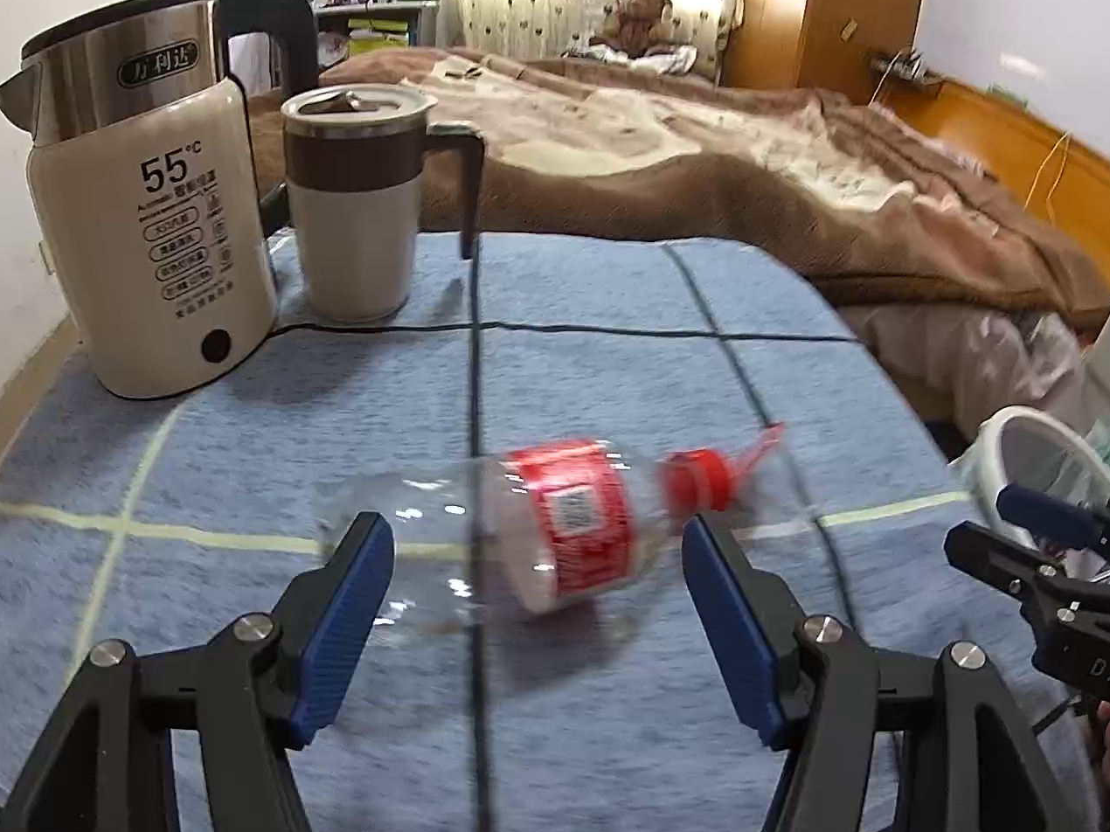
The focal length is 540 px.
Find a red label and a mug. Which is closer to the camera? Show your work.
Red label: pixel (574, 487), depth ≈ 16.9 cm
Mug: pixel (360, 143), depth ≈ 25.0 cm
Depths: 16.9 < 25.0
Answer: red label
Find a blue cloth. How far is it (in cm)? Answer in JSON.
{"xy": [132, 522], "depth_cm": 19.0}
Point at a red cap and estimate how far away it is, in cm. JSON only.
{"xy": [700, 479], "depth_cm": 20.4}
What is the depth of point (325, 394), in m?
0.27
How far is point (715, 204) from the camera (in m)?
0.58
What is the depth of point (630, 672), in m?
0.17
